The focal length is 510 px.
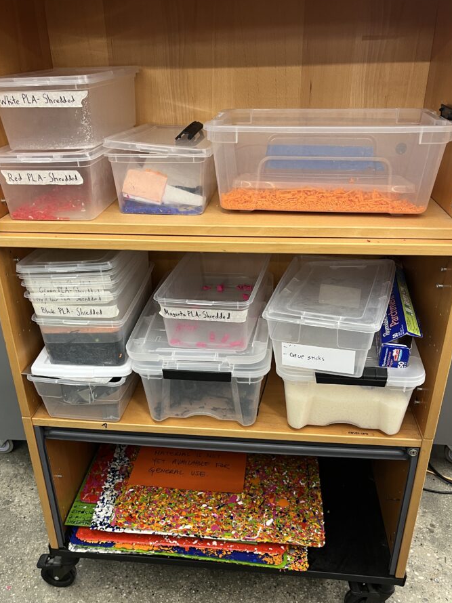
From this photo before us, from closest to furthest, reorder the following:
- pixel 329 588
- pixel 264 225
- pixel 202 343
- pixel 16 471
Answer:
1. pixel 264 225
2. pixel 202 343
3. pixel 329 588
4. pixel 16 471

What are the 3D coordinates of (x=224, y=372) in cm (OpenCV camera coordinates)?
(0, 14, 104)

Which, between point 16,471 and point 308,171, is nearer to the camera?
point 308,171

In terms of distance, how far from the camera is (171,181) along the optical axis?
0.97m

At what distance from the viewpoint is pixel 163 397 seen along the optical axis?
110cm

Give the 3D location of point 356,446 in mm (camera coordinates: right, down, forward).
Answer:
(270, 302, 1063)

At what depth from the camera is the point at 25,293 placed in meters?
1.04

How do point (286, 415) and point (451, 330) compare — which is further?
point (286, 415)

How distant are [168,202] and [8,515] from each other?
1094 mm

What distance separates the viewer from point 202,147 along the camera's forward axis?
0.97 m

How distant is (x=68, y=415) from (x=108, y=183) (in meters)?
0.50

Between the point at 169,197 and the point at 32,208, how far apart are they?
0.26 metres

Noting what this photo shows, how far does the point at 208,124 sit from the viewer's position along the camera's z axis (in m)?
0.92

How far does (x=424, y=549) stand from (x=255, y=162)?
44.1 inches

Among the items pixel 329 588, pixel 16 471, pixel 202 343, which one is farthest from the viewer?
pixel 16 471

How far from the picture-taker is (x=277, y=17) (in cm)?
109

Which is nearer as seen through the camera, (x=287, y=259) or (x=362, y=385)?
(x=362, y=385)

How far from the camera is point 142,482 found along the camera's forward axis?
1327 mm

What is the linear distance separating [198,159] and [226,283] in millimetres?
382

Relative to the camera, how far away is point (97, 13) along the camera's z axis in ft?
3.72

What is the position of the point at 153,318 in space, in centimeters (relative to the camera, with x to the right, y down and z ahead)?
(-17, 4, 117)

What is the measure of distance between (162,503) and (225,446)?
1.02 feet

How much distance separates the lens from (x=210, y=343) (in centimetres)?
107
